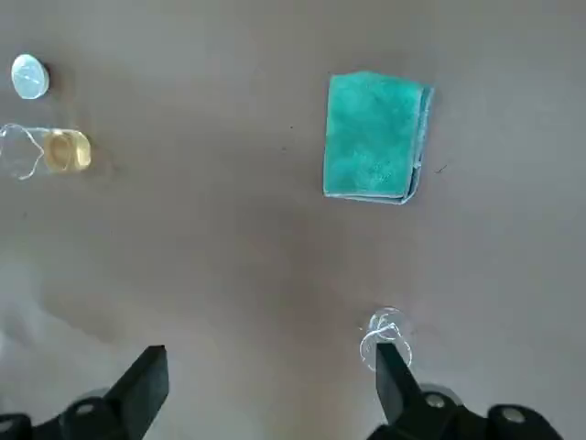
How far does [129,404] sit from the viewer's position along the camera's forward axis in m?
0.13

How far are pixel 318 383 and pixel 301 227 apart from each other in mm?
239

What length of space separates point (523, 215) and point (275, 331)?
364 millimetres

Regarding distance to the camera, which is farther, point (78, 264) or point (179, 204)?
point (78, 264)

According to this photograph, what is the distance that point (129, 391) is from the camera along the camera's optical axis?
0.430 ft

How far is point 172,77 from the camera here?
0.51 m

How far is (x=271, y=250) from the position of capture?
0.51m

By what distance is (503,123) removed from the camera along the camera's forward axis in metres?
0.39

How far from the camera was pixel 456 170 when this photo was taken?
1.359 feet

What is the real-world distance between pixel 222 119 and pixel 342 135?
17.8 centimetres

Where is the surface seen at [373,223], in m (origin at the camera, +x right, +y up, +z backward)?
(0.102, -0.002, -0.457)

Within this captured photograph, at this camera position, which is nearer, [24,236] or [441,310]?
[441,310]

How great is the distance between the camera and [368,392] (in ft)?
1.66

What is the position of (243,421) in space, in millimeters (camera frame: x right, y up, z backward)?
(-86, -335, -591)

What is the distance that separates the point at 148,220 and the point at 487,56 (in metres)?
0.52

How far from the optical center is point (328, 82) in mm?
441

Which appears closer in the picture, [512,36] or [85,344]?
[512,36]

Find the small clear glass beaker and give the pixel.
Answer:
(385, 335)
